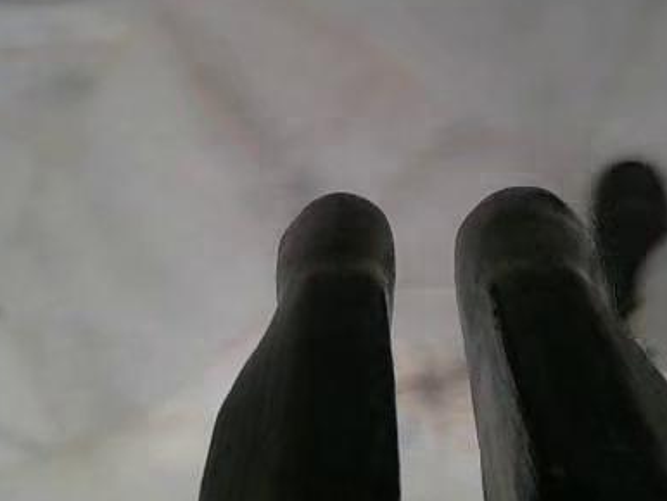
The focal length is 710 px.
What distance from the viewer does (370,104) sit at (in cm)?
60.5

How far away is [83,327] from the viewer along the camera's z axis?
0.698 meters

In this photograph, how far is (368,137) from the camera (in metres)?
0.609

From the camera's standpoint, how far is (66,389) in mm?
713

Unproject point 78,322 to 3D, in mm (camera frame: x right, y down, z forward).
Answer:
(-244, 68, 700)

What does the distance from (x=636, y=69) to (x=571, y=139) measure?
7.8 centimetres

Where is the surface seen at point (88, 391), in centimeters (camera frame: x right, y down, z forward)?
(-23.5, 13.5, 70.6)

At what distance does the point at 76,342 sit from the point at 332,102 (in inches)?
13.42

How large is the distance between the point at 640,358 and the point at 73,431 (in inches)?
28.56

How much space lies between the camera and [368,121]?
60.7cm

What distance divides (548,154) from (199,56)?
0.319m

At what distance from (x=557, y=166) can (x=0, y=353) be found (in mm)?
568

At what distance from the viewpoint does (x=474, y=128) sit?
1.940 feet

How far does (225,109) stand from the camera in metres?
0.631

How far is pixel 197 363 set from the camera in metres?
0.673

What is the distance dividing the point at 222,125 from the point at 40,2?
8.92 inches

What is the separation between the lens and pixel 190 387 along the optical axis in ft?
2.223

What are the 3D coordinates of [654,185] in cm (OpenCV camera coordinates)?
(26.6, -5.3, 56.6)
